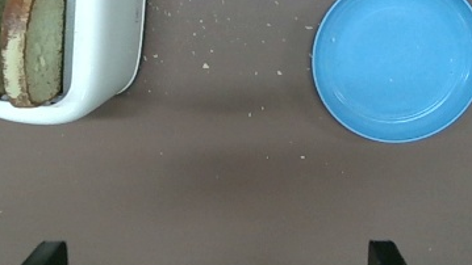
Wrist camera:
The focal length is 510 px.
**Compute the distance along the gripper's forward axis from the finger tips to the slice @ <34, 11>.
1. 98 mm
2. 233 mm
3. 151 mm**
2

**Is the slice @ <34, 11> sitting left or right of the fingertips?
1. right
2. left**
2

